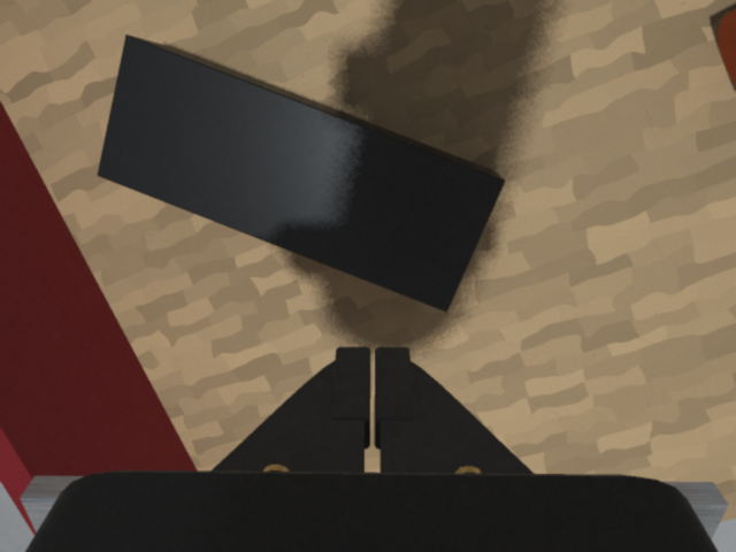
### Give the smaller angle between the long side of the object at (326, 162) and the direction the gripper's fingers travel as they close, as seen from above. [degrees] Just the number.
20

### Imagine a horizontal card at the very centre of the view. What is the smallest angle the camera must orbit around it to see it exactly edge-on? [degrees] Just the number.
73

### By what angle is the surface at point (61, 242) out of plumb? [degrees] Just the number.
0

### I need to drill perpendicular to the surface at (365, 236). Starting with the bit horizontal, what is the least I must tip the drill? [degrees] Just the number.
90

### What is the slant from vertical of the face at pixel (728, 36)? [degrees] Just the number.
0

